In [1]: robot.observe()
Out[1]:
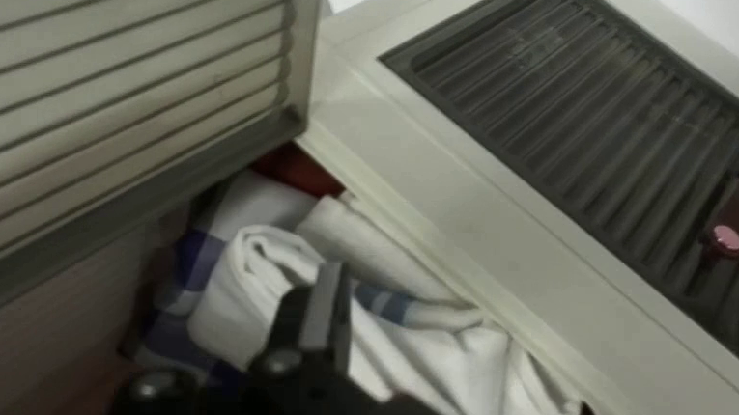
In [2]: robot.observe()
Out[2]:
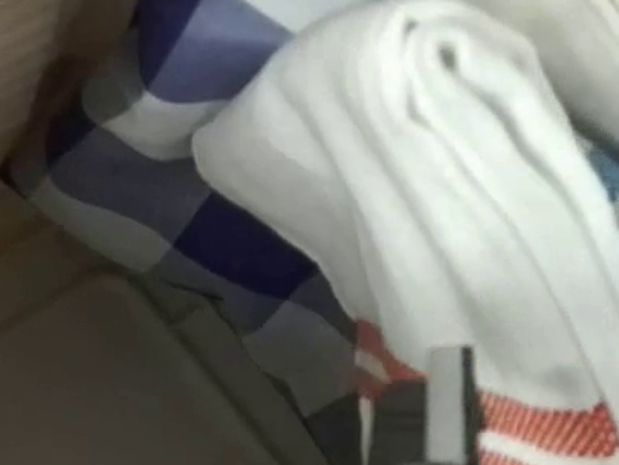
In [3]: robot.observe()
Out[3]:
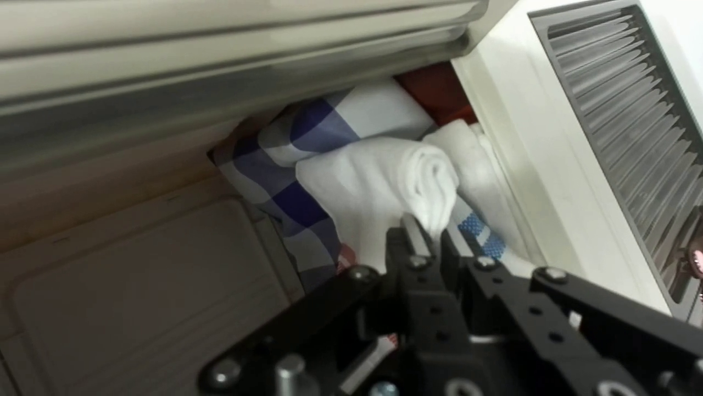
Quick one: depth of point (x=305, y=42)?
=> Approximately 11.9 centimetres
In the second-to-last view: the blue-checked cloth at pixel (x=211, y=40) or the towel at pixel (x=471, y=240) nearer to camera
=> The towel
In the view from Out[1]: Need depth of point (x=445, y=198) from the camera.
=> Approximately 30.1 centimetres
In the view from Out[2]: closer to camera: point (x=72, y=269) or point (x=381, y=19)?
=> Point (x=381, y=19)
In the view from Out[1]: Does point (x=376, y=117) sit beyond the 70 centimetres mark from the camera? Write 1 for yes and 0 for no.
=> 0
